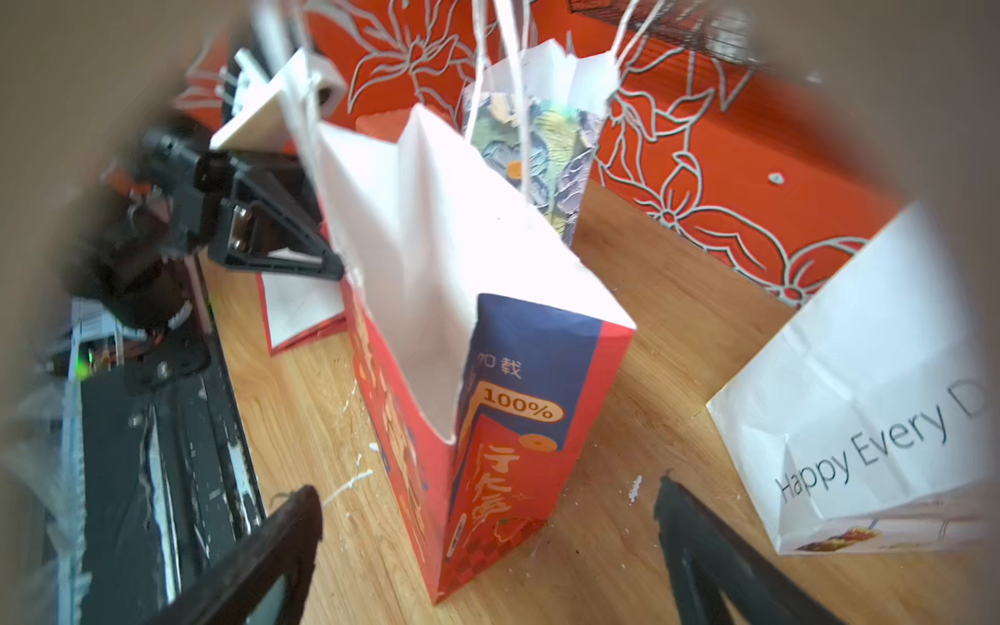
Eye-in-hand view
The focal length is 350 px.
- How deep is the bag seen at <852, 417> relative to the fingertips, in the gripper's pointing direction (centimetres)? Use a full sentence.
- Looking down the gripper's axis, the fingertips are behind the bag seen at <852, 417> by 14.1 centimetres.
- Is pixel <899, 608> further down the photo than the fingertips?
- Yes.
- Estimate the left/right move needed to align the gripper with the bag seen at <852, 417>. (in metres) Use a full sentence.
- Lining my fingers up with the bag seen at <852, 417> takes a sideways move of 0.274 metres right.
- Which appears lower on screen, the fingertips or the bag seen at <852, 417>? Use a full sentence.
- In the camera image, the fingertips appear lower than the bag seen at <852, 417>.
